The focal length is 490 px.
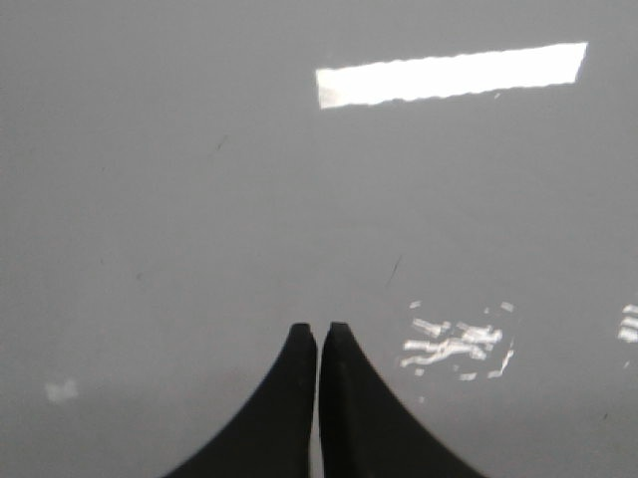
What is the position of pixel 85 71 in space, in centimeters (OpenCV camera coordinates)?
(-11.2, -7.1, 23.6)

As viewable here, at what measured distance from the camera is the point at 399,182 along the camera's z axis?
8.94 inches

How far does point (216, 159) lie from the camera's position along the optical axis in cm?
22.7

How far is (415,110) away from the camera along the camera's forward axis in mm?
238

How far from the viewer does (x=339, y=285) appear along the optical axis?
21.3cm

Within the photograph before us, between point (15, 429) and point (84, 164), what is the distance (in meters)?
0.112

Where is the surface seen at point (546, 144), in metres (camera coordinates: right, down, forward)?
(0.108, -0.035, 0.235)

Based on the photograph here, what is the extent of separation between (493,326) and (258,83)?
0.155m

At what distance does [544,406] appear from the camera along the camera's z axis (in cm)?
20.2

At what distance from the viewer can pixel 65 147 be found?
22.5cm

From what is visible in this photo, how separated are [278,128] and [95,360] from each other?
0.418 feet

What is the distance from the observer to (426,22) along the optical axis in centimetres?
25.2

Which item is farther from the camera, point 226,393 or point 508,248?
point 508,248

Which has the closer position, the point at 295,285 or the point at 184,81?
the point at 295,285

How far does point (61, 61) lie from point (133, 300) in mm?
122

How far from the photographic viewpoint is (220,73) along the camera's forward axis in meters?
0.239

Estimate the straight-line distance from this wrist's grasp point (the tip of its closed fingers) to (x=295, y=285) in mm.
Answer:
97

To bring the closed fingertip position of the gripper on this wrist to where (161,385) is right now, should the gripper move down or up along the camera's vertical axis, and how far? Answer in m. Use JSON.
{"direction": "down", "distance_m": 0.035}

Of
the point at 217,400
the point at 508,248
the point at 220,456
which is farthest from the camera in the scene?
the point at 508,248

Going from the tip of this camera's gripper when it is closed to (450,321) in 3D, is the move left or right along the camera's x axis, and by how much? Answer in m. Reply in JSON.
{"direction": "right", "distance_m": 0.056}

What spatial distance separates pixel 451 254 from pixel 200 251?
0.362ft

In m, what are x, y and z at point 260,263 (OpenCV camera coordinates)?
(-0.026, 0.019, 0.215)

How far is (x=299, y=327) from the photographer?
0.352ft

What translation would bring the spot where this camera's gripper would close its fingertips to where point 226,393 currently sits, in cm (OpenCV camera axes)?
(-3.7, 3.8, 8.3)

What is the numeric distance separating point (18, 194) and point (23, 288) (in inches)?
1.64

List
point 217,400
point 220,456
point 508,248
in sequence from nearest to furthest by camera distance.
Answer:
point 220,456
point 217,400
point 508,248

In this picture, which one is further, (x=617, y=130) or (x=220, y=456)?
(x=617, y=130)
